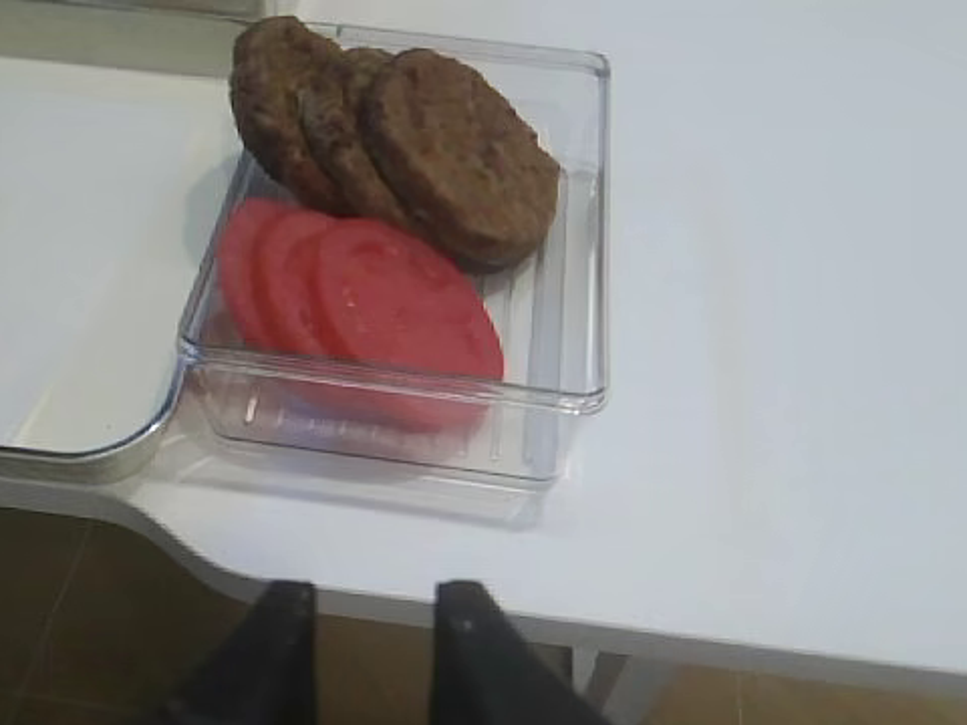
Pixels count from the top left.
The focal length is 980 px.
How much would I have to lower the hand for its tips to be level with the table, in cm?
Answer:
15.8 cm.
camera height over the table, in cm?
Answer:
27.0 cm.
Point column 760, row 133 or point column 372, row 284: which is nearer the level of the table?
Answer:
Point column 760, row 133.
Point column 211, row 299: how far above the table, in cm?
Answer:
4.1 cm.
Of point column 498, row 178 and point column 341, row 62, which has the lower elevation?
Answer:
Point column 498, row 178.
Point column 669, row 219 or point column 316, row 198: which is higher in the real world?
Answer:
Point column 316, row 198.
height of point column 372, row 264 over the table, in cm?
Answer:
3.7 cm.
